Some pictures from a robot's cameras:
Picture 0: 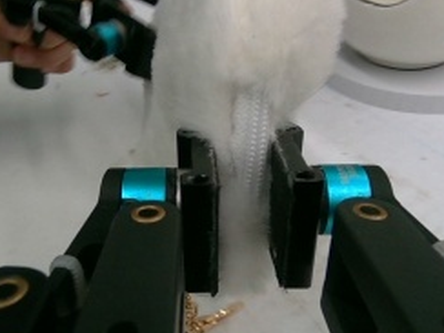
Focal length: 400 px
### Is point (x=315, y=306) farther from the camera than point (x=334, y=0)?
Yes.

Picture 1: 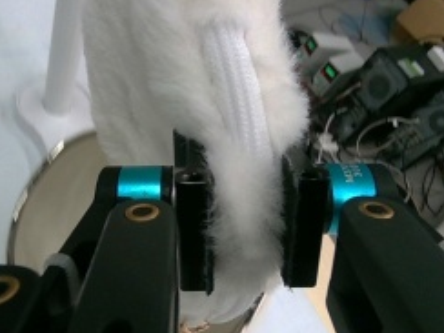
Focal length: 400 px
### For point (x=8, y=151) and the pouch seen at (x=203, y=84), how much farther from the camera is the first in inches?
It's 6.9 in deeper.

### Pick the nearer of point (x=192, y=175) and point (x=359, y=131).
Point (x=192, y=175), it seems.

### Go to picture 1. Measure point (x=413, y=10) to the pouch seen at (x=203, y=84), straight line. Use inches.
Around 102.3 in.

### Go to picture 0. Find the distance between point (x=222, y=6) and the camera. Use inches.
3.8 in, roughly.

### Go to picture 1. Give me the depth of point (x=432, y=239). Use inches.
Maybe 2.7 in.

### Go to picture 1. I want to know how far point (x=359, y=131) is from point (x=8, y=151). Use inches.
About 54.1 in apart.

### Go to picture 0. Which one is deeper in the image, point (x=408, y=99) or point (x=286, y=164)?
That's point (x=408, y=99).

